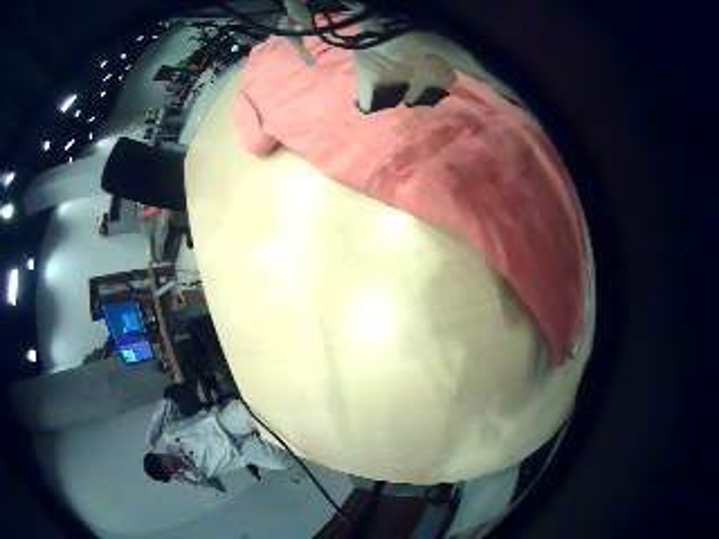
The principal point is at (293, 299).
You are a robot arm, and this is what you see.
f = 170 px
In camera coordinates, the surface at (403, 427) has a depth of 4.1 inches.
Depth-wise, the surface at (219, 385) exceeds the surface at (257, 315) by 57.8 inches.
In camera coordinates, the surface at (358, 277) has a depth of 4.5 inches.
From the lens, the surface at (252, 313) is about 8.4 inches away.
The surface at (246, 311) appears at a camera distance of 8.7 inches.
